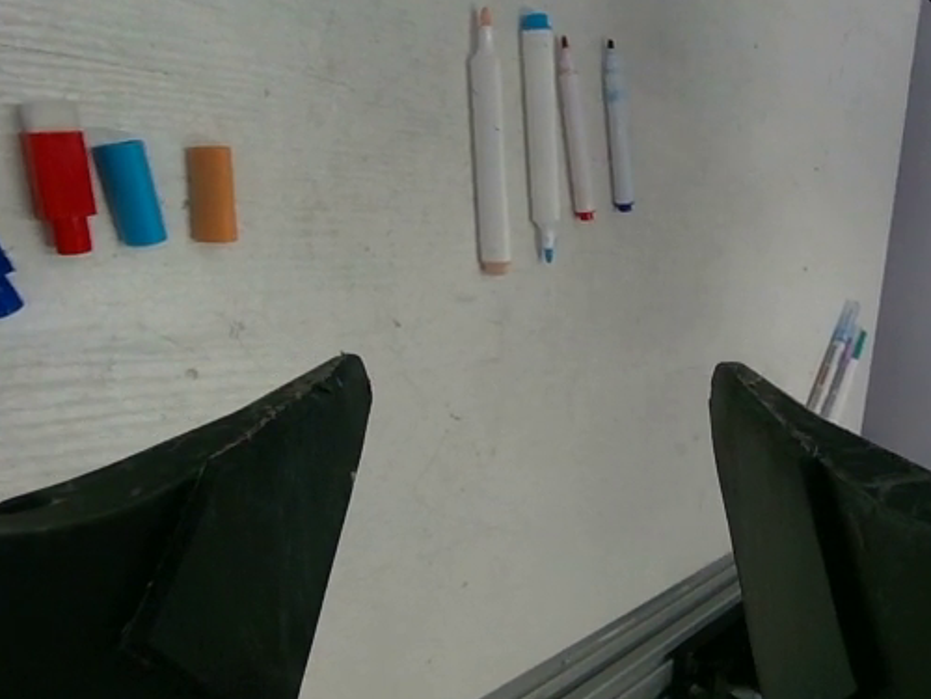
Query: What's the end-to-end length of the blue cap located at 121,164, in centimetres? Format: JSON
Result: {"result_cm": 3.0}
Query: Tell me how far into the scene the orange cap located at 209,161 sits, measured from the camera. In centimetres, please. Format: JSON
Result: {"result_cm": 22.7}
